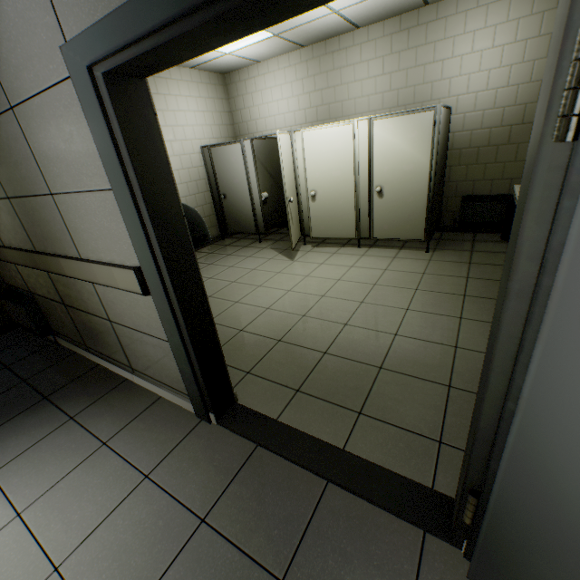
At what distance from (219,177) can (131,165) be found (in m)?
5.03

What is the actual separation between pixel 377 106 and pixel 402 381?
190 inches

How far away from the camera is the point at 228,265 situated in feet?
16.8

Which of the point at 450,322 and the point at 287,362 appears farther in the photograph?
the point at 450,322

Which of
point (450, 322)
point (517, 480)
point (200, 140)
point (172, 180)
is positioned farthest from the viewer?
point (200, 140)

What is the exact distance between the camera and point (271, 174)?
618 cm

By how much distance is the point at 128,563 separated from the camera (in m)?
1.40

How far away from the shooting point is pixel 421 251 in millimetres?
4578

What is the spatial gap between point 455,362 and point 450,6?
16.2ft

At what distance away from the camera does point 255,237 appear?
6570 millimetres

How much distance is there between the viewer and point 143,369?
2.41m

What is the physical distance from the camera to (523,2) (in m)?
3.71

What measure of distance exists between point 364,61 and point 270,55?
5.82 feet

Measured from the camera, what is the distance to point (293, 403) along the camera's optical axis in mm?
2158

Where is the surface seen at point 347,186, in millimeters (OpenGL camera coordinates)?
(928, 1673, -4676)

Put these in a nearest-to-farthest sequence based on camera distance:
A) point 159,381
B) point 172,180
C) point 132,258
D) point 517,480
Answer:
1. point 517,480
2. point 172,180
3. point 132,258
4. point 159,381

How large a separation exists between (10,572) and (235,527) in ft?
3.65

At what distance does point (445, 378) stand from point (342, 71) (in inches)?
211

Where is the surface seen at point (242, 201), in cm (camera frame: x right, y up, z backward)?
(-98, 182, -596)

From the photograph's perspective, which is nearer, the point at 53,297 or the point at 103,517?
the point at 103,517

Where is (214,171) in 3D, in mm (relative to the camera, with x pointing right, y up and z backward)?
(-1568, 2450, -6008)

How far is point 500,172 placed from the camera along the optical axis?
4.55m

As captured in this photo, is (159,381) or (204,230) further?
(159,381)
